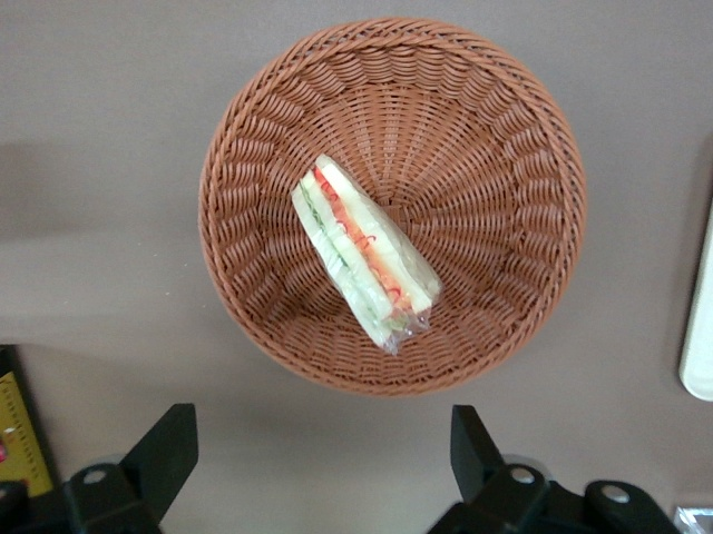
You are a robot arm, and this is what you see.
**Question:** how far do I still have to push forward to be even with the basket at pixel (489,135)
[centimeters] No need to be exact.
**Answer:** 20 centimeters

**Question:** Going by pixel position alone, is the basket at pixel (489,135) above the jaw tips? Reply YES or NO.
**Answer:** YES

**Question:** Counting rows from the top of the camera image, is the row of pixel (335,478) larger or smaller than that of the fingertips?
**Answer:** larger

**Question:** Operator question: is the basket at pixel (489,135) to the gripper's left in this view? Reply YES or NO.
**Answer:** NO

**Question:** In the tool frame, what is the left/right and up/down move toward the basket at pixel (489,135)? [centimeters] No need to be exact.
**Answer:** 12 centimeters right / 13 centimeters up

